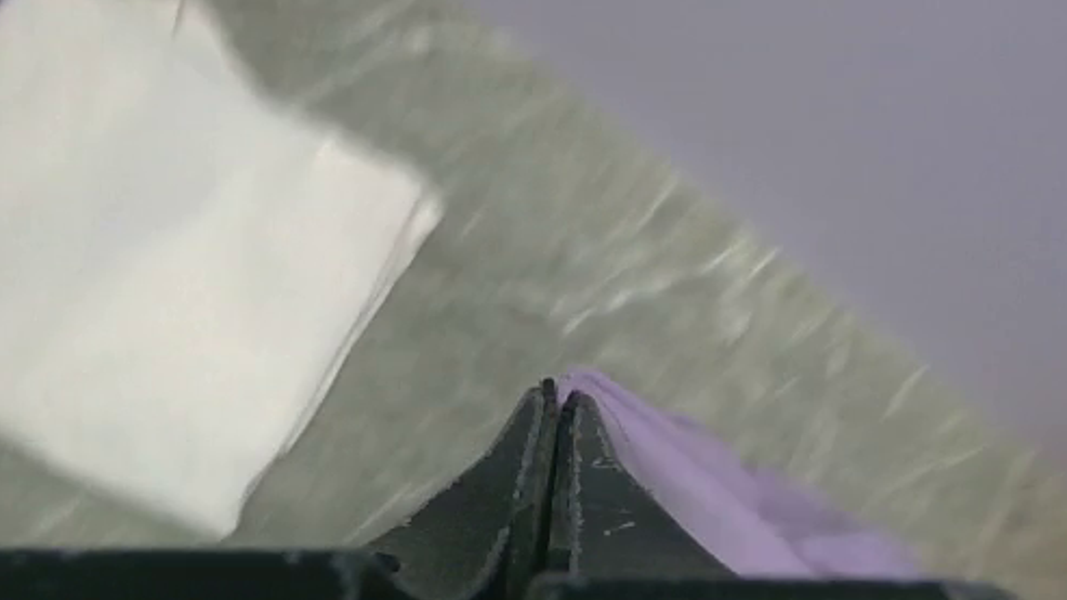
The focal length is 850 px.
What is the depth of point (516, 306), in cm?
52.7
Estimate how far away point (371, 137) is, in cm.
50.3
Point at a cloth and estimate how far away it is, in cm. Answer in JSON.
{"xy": [156, 254], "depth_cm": 41.4}
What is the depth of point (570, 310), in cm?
54.4
